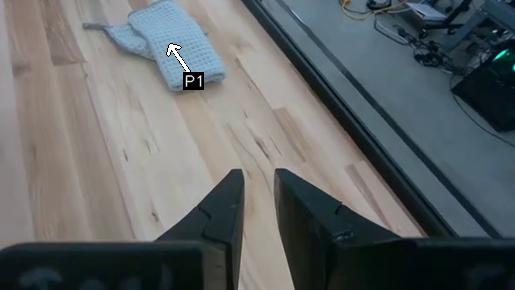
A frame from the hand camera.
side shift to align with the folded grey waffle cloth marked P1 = 9.4cm to the left
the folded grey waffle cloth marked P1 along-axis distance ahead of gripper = 32.9cm
